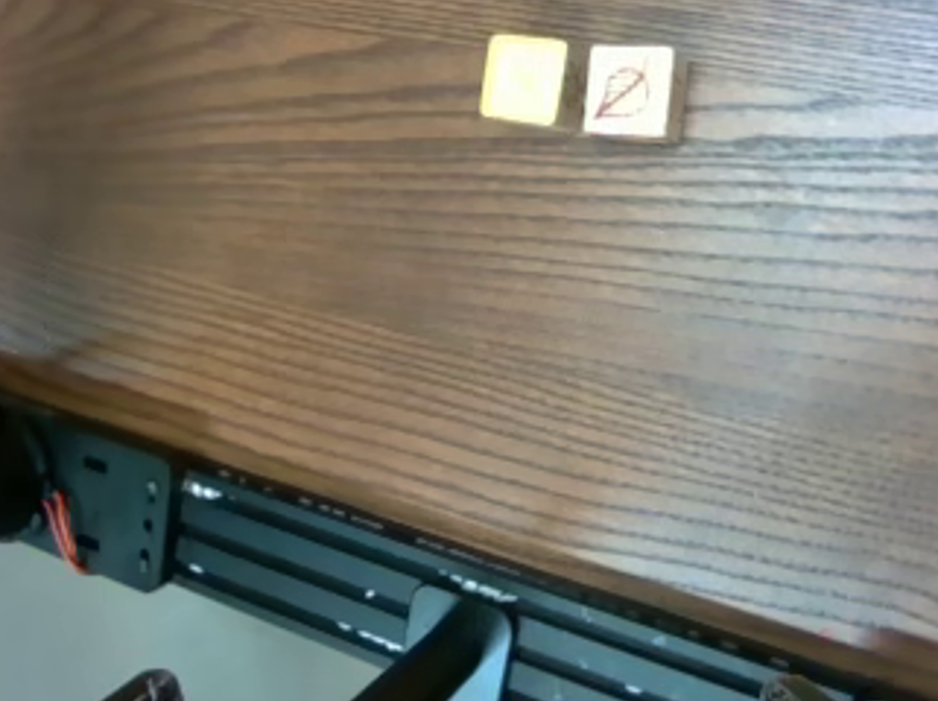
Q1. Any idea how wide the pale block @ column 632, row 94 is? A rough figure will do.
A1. Approx. 3 centimeters

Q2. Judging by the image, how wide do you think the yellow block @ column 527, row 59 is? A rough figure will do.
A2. Approx. 3 centimeters

